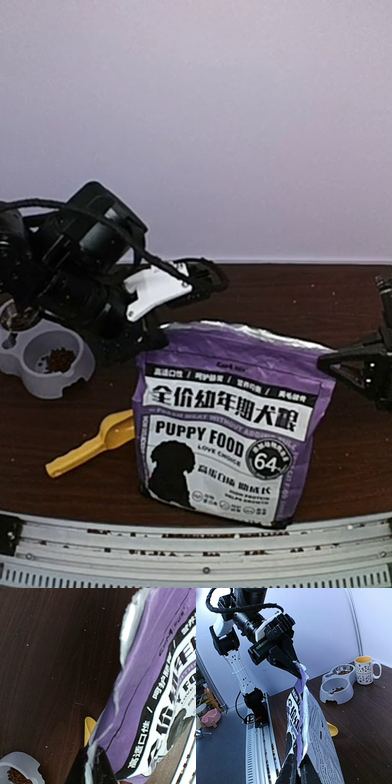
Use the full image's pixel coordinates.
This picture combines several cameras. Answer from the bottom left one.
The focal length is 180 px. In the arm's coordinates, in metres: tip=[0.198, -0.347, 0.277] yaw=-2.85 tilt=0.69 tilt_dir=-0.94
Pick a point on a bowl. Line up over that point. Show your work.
Bowl: pixel (22, 762)
Spot straight below the gripper: (125, 717)
Offset right in the image ≈ -0.224 m
Offset up in the image ≈ -0.116 m
Image right, in the arm's axes = (cos(yaw), sin(yaw)) = (cos(-2.85), sin(-2.85)) = (-0.958, -0.287)
Image up, in the arm's axes = (-sin(yaw), cos(yaw)) = (0.287, -0.958)
Move = offset right * image right + offset up * image up = -0.224 * (-0.958, -0.287) + (-0.116) * (0.287, -0.958) = (0.181, 0.175) m
New position = tip + move = (0.198, -0.347) + (0.181, 0.175) = (0.379, -0.172) m
Distance to move = sqrt(0.181^2 + 0.175^2) = 0.252 m
Already lined up (within 0.02 m)? 0.252 >= 0.02, so no
